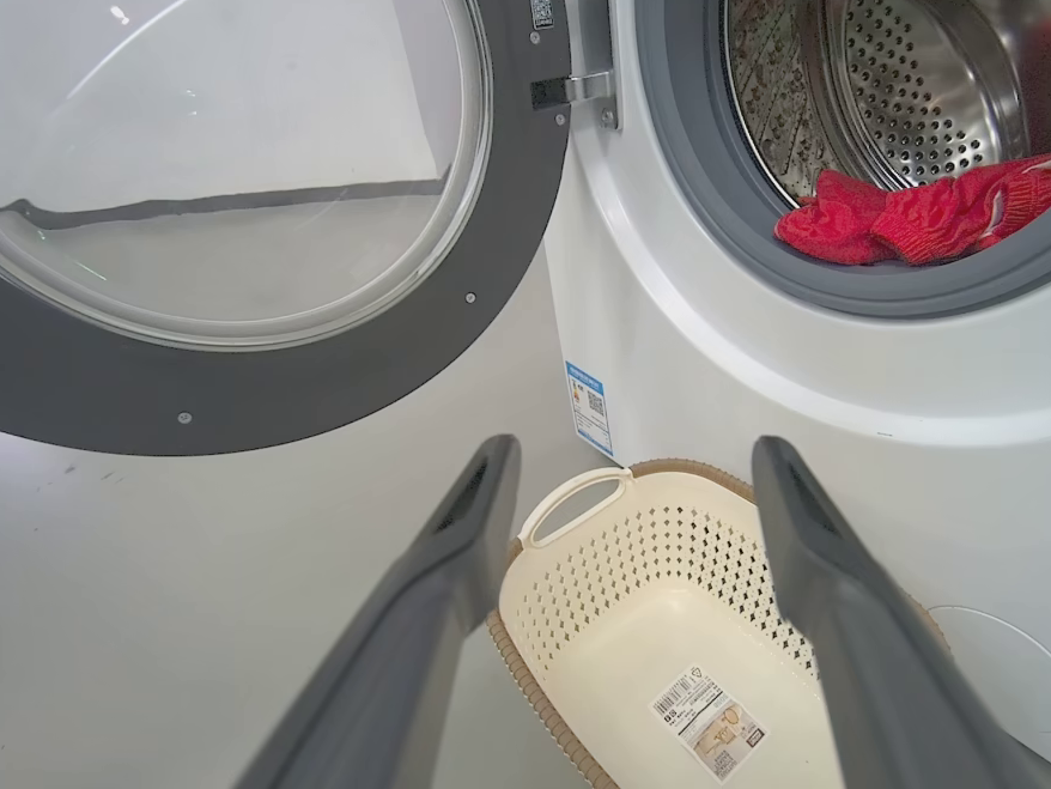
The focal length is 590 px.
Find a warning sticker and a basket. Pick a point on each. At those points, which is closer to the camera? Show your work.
Warning sticker: pixel (710, 721), depth ≈ 44.6 cm
Basket: pixel (657, 655), depth ≈ 49.6 cm
Depths: 44.6 < 49.6
Answer: warning sticker
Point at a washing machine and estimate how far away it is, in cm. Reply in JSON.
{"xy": [216, 182], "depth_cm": 35.0}
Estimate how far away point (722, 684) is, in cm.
46.9
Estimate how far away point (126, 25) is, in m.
0.29
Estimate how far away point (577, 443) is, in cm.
73.1
